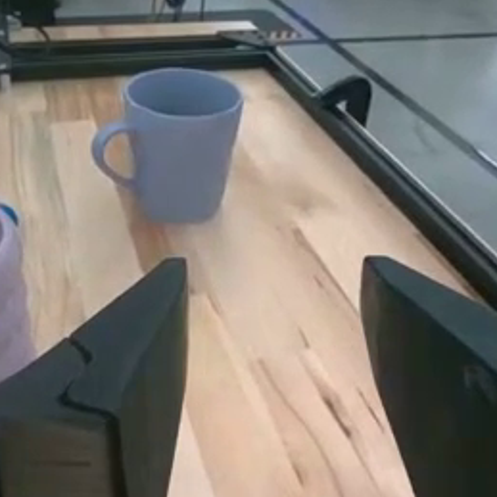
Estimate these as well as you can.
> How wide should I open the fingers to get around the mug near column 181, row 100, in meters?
Edge to edge, the mug near column 181, row 100 spans 0.097m.
